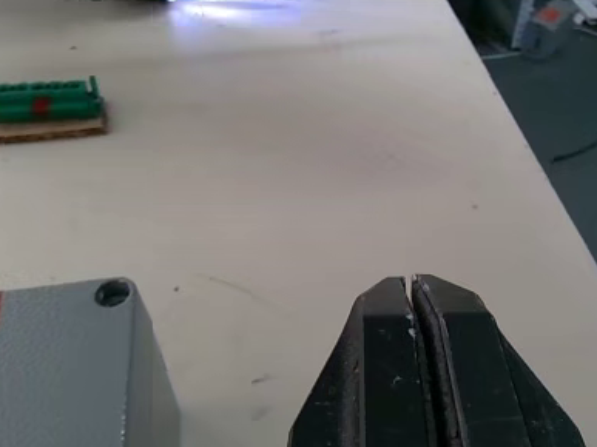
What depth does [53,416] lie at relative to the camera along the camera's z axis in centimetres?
11.5

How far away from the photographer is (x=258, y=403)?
17.7cm

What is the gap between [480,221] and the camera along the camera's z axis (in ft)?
0.76

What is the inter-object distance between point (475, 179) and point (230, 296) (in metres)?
0.11

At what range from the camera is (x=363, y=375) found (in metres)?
0.07

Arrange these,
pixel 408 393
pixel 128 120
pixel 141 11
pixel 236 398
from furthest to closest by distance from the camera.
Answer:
1. pixel 141 11
2. pixel 128 120
3. pixel 236 398
4. pixel 408 393

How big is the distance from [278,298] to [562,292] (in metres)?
0.10

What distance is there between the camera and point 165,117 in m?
0.28

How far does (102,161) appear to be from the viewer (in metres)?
0.26

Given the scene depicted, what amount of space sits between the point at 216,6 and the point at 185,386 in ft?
0.78

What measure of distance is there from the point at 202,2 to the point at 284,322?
22.5 cm

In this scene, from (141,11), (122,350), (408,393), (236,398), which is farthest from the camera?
(141,11)

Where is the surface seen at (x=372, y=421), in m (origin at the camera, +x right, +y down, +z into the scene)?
(0.008, 0.020, 0.062)

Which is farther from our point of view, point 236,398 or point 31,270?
point 31,270

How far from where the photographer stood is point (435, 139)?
0.27 m

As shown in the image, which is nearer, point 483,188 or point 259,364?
point 259,364

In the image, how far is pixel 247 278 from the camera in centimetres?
21.2

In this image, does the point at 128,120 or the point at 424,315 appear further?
the point at 128,120

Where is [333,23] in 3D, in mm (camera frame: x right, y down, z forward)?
(20, -110, 339)

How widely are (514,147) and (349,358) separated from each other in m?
0.22

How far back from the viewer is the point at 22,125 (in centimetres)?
26.6

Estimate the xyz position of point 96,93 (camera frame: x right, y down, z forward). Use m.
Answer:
(-0.085, -0.055, 0.268)

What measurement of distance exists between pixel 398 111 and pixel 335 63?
0.05 m
